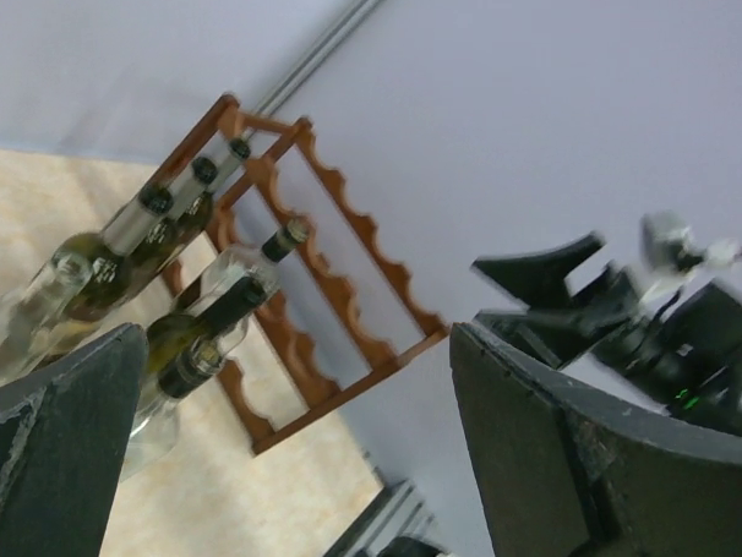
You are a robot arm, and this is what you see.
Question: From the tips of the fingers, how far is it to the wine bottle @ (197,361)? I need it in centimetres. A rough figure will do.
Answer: 24 centimetres

